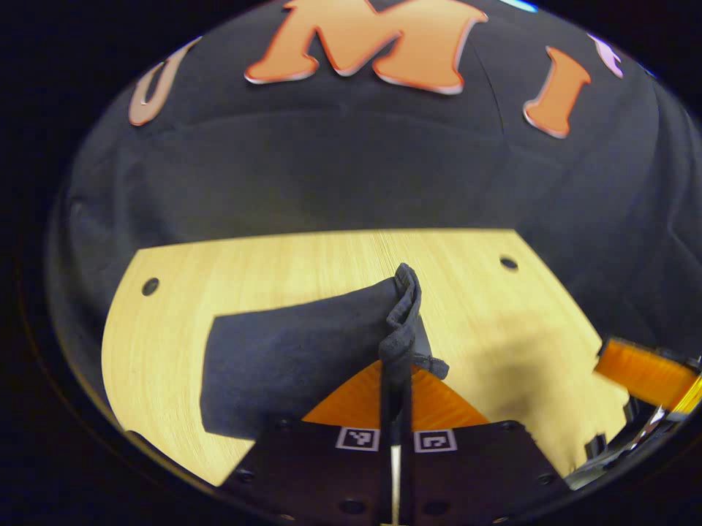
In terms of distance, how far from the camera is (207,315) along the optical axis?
380 mm

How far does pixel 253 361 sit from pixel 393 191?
0.42 m

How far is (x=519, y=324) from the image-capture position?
354 millimetres

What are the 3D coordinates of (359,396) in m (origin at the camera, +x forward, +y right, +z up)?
(0.097, 0.001, -0.073)

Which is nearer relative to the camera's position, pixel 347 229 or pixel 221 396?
pixel 221 396

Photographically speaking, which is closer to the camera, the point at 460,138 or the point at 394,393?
the point at 394,393

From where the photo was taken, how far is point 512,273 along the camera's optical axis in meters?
0.46

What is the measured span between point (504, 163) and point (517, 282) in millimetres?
312

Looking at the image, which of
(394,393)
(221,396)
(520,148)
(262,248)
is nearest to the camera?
(394,393)

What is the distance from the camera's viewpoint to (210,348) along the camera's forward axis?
31.1 centimetres

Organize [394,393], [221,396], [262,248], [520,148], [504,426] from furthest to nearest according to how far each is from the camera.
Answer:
[262,248] > [520,148] > [221,396] > [394,393] > [504,426]

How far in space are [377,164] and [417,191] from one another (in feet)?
0.36

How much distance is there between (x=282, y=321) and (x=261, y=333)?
4.2cm

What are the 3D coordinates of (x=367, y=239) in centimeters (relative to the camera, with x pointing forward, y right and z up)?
(54.8, 3.8, 6.2)

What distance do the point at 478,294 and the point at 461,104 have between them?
1.375ft

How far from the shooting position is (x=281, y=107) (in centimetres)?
29.6

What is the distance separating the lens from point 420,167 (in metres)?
0.39

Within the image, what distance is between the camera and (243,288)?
0.44 metres

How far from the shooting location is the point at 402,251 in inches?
20.57

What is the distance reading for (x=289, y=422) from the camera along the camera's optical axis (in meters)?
0.07

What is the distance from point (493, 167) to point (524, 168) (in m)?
0.09

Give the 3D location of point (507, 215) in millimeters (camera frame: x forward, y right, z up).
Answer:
(489, 392, 145)

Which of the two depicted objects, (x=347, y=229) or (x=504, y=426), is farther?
(x=347, y=229)
